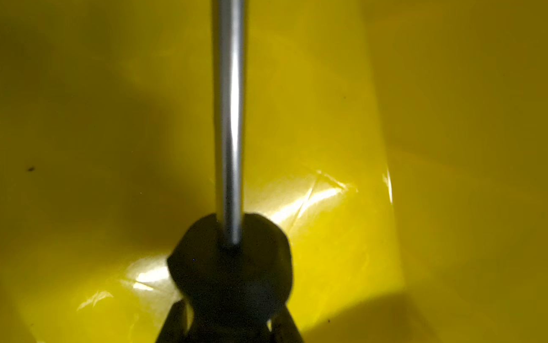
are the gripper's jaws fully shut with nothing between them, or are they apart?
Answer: they're apart, with something between them.
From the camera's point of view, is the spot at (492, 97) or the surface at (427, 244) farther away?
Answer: the surface at (427, 244)
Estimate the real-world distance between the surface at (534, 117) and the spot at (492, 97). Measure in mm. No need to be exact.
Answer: approx. 10 mm
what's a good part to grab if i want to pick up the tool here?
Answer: the thick black handle
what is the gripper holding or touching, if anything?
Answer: it looks like it's holding a screwdriver by its black handle.
